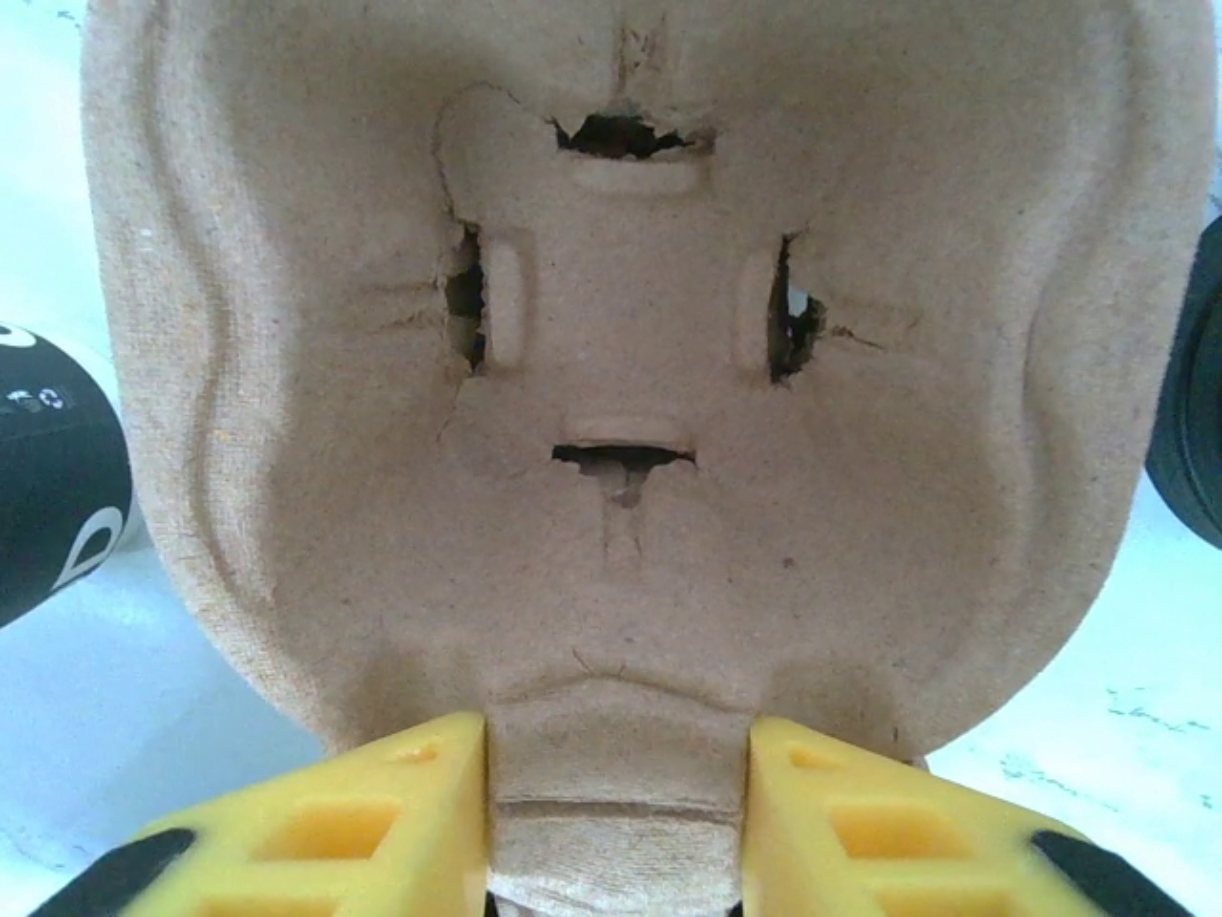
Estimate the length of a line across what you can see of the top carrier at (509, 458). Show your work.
True span ≈ 10.3 cm
Edge pixels: (132, 458), (1142, 458)
Span in the image = 1142 - 132 = 1010 px
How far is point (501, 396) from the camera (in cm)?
11.4
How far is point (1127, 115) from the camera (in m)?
0.069
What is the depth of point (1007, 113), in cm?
7.5
